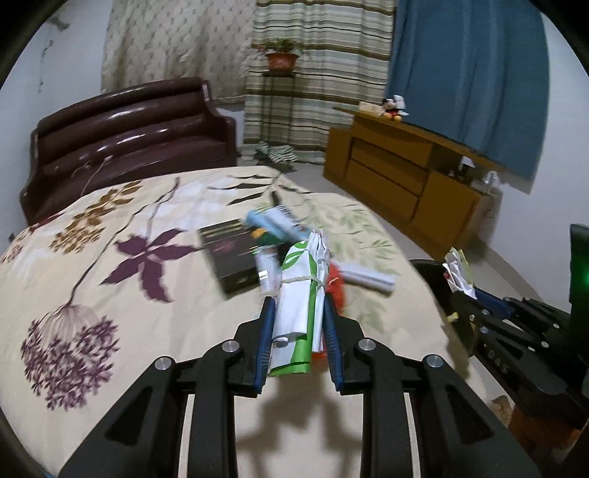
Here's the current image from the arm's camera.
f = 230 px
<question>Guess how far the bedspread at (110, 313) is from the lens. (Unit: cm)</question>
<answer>roughly 16.0 cm</answer>
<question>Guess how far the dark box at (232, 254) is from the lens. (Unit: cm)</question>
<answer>roughly 21.9 cm</answer>
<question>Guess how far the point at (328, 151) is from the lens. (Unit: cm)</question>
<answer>roughly 184.4 cm</answer>
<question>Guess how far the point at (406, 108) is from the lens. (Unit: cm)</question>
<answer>roughly 150.1 cm</answer>
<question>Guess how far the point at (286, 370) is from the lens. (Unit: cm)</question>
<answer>roughly 8.8 cm</answer>
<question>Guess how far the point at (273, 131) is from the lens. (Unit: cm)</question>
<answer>roughly 199.9 cm</answer>
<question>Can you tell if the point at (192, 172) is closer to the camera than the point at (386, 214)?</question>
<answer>yep</answer>
